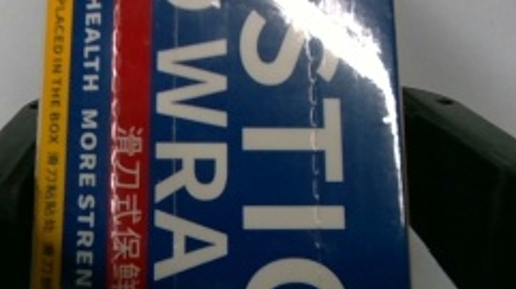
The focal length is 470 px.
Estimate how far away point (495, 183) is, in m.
0.063
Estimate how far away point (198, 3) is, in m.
0.066
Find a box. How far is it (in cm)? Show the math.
Location: (221, 202)
Opposite edges: (43, 85), (397, 85)
Apparent span = 397 - 43 = 354 px
True span ~ 4.5 cm
Depth = focal length * true span / apparent span = 470 * 4.5 / 354 = 6.0 cm
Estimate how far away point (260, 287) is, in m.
0.062
